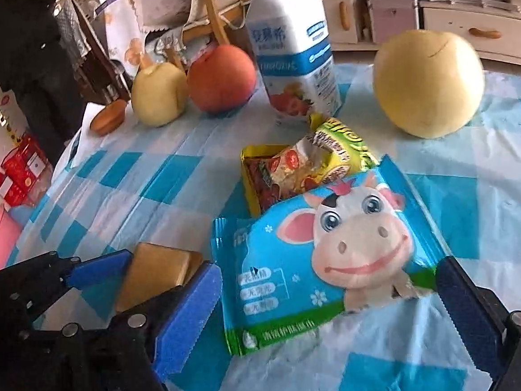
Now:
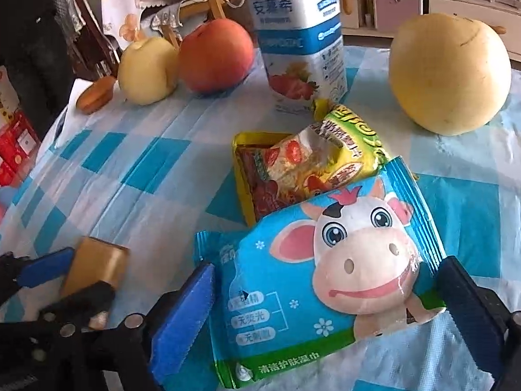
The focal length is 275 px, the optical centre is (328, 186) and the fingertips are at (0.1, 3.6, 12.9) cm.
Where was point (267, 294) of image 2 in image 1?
[274, 270]
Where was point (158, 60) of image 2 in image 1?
[168, 85]
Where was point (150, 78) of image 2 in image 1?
[161, 101]
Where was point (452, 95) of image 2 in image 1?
[429, 102]
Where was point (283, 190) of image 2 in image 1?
[284, 191]
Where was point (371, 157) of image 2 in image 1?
[358, 160]
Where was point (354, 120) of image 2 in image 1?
[343, 130]
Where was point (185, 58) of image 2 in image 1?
[193, 82]
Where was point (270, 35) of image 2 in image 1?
[268, 59]
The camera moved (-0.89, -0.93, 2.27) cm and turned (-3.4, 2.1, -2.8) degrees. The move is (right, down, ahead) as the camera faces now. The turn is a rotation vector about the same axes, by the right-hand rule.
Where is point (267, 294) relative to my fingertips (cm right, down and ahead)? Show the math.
Match in image 1: (274, 270)
Lens distortion: small
With the camera's turn undone = (274, 270) rotated by (3.4, -2.1, 2.8) degrees = (261, 250)
Shift in y = 250 − 294 = -44 px
Pixels from centre = 250 − 186 = 64 px
Depth = (focal length × move down − pixels from centre × move ahead) ÷ shift = (275 × (-0.93) − 64 × 2.27) ÷ (-44) = (-255.75 − 145.28) ÷ (-44) = -401.03 ÷ (-44) = 9.1 cm
Right of the camera ≈ -2.2 cm
Down from the camera ≈ 3.9 cm
Offset = (right, down, depth) − fingertips = (-2.2, 3.9, 9.1) − (0.1, 3.6, 12.9) = (-2.3, 0.3, -3.8) cm
Between the fingers? maybe
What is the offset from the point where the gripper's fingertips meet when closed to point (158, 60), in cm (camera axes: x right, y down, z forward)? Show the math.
Match in image 1: (168, 85)
Lens distortion: too large to triangulate
Depth by eye ≈ 22.9 cm
Right of the camera ≈ -18.1 cm
Down from the camera ≈ -13.4 cm
Offset = (right, down, depth) − fingertips = (-18.1, -13.4, 22.9) − (0.1, 3.6, 12.9) = (-18.2, -17.0, 10.0) cm
Between the fingers? no
